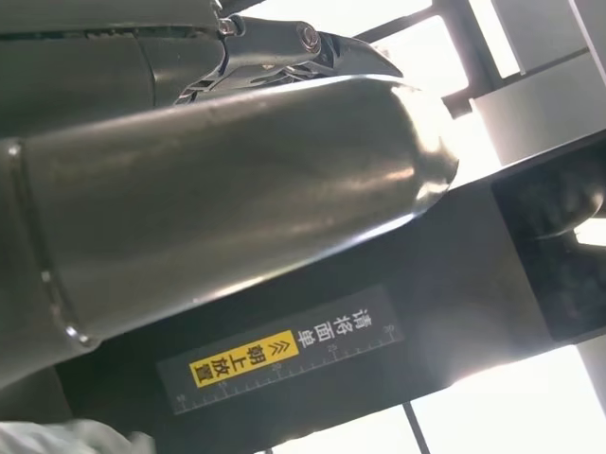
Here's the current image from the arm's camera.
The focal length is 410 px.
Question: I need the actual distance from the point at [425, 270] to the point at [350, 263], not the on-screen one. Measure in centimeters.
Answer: 5.9 cm.

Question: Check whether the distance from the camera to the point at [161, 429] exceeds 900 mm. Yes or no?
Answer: No.

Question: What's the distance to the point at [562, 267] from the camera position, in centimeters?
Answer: 31.6 cm.

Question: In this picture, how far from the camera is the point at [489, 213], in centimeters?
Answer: 32.2 cm.

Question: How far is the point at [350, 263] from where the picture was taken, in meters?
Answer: 0.332 m.

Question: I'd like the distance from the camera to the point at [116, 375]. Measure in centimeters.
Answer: 35.3 cm.

